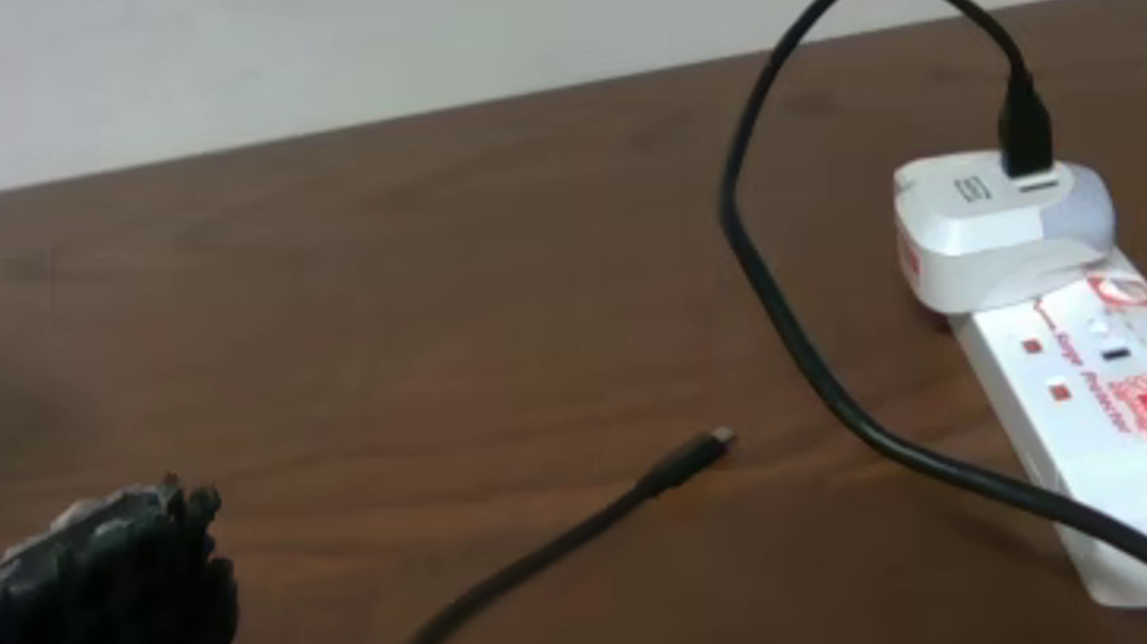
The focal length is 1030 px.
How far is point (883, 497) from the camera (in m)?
0.314
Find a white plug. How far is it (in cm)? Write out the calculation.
Position in the image: (1000, 238)
Opposite edges: (902, 242), (1115, 212)
Size in the image = √((1115 - 902)² + (242 - 212)²) = 215 px
Real size ≈ 7.0 cm
Depth = focal length · real size / size in the image = 1030 · 7.0 / 215 = 33.5 cm
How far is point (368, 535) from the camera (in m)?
0.336
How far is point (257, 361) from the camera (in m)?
0.429
